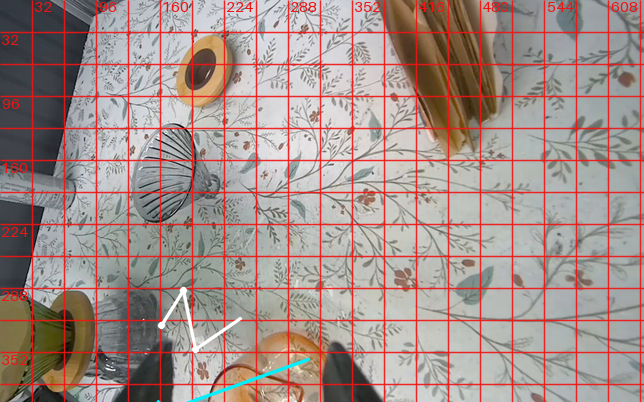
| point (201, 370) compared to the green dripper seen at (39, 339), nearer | green dripper seen at (39, 339) |
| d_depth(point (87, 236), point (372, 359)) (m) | 0.216 |
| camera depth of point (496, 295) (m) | 0.293 |
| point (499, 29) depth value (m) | 0.320 |
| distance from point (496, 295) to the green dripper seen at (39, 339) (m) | 0.409 |
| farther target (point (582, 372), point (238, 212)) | point (238, 212) |
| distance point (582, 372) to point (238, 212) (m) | 0.311 |
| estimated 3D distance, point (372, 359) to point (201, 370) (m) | 0.204 |
